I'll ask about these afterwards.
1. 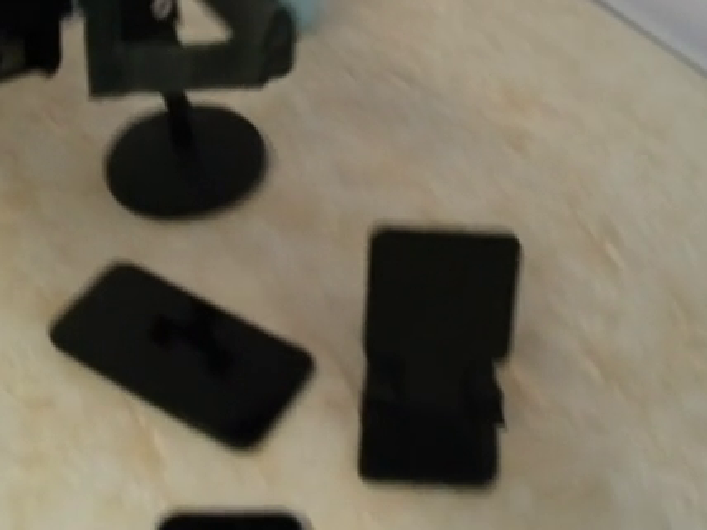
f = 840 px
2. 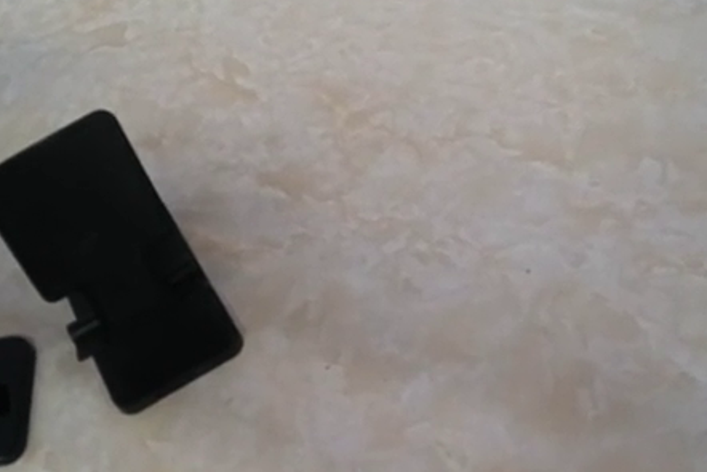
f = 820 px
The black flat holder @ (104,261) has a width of 6.8 centimeters.
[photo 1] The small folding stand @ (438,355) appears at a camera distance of 38.8 centimeters.
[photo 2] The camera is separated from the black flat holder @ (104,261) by 35.5 centimeters.
